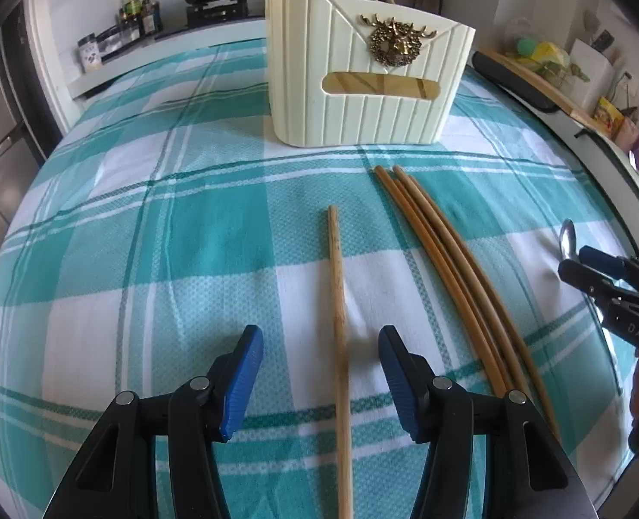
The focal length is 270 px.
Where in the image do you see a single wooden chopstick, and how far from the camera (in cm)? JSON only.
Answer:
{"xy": [337, 289], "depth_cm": 13.6}

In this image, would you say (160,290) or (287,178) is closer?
(160,290)

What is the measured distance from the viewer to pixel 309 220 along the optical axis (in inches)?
6.36

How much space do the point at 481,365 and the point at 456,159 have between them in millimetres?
183

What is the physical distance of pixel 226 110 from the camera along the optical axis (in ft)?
0.785

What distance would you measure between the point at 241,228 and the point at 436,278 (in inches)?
4.70

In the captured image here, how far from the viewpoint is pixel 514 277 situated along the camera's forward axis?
5.81 inches

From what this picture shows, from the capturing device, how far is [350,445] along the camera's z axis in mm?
97

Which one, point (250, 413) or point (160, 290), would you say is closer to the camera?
point (250, 413)

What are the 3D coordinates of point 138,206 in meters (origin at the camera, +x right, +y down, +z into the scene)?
(-0.136, -0.040, 0.165)

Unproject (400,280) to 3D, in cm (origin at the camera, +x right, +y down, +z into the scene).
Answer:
(4.4, 1.2, 14.2)

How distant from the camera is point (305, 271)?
143 millimetres

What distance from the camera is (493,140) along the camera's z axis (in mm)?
246

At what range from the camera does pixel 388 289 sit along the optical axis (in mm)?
139

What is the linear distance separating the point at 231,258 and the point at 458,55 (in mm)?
222

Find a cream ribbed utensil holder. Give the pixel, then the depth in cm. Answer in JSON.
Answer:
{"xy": [364, 78], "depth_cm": 15.7}

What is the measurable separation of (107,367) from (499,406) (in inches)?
7.18

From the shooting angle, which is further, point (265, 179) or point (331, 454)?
point (265, 179)

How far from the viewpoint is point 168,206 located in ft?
0.541
